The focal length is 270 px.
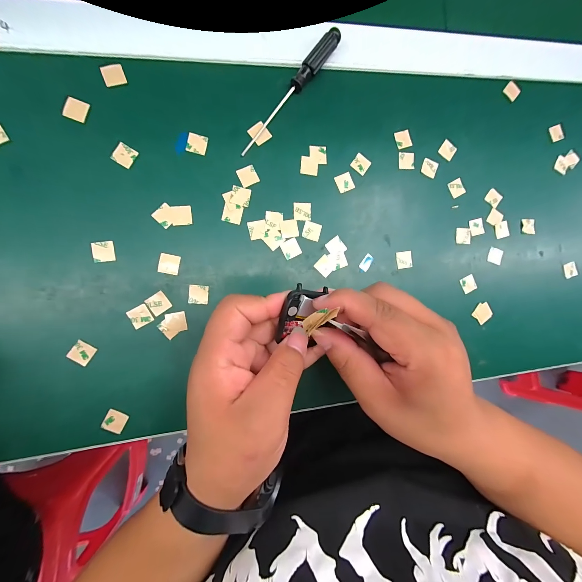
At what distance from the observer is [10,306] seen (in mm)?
194

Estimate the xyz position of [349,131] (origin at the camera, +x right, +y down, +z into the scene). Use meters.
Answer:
(0.053, -0.143, 0.238)

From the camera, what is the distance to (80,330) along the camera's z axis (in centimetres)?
20.2

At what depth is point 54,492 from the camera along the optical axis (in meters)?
0.52

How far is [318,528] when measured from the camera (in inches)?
8.09

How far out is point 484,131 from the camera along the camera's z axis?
0.874ft

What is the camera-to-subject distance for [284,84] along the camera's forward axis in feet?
0.74

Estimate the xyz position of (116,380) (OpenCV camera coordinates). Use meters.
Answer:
(-0.136, 0.070, 0.208)

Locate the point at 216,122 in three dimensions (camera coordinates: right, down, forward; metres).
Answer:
(-0.061, -0.138, 0.218)

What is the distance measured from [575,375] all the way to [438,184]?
1.45m

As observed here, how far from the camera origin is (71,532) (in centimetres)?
50.7

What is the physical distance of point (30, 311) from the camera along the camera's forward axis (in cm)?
19.5

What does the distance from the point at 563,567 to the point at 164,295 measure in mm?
330

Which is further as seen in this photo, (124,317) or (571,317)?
(571,317)

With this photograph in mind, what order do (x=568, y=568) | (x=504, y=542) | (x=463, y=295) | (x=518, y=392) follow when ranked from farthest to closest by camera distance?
(x=518, y=392) → (x=463, y=295) → (x=504, y=542) → (x=568, y=568)

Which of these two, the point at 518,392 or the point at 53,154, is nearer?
the point at 53,154

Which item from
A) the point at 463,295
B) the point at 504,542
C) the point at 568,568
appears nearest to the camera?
the point at 568,568

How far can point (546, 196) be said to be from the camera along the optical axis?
0.28m

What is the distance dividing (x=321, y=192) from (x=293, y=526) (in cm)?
27.3

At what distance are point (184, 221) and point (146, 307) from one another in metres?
0.07

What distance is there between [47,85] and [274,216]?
7.60 inches

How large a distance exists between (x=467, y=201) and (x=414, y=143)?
77 mm
